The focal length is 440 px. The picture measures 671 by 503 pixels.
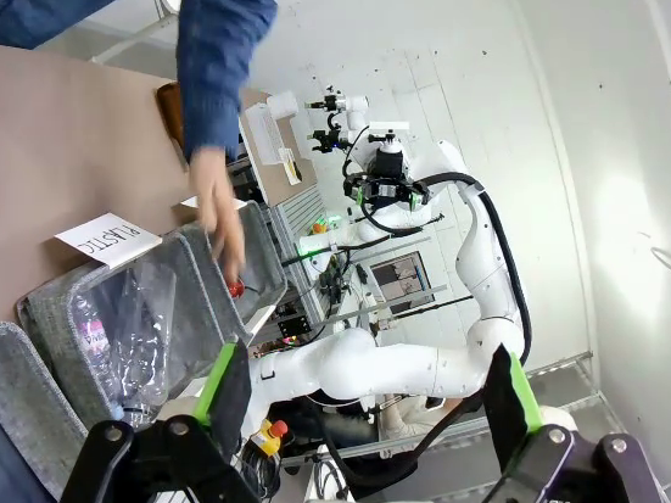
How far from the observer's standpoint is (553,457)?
81 millimetres

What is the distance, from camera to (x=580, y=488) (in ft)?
0.270

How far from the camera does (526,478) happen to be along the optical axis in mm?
77

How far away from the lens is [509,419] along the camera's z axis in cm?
10.9

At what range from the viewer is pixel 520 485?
7.5 centimetres
